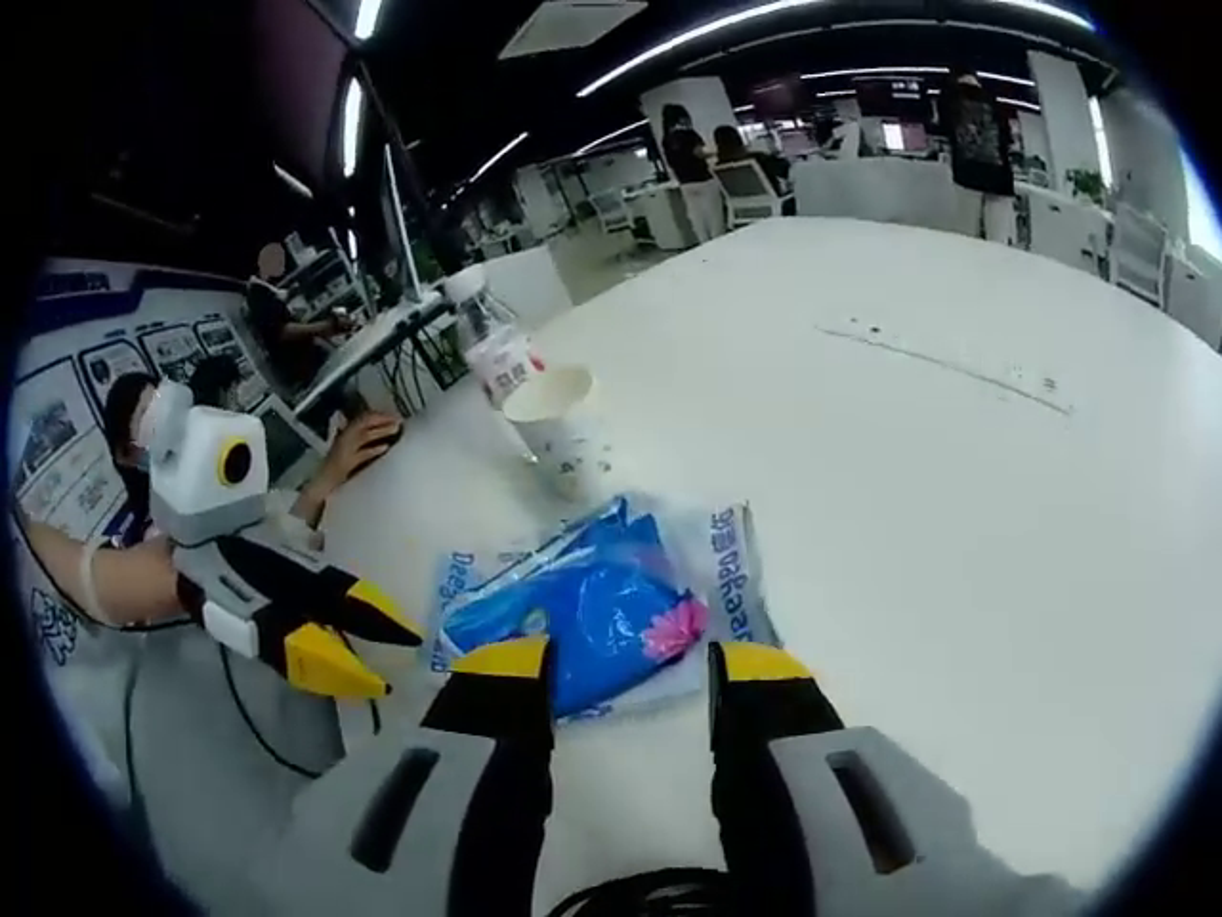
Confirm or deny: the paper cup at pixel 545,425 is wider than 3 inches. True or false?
false

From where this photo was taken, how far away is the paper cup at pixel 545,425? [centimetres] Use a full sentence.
The range from the camera to the paper cup at pixel 545,425 is 24.3 centimetres.

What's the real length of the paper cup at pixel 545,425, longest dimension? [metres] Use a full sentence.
Measured end to end, the paper cup at pixel 545,425 is approximately 0.099 metres.

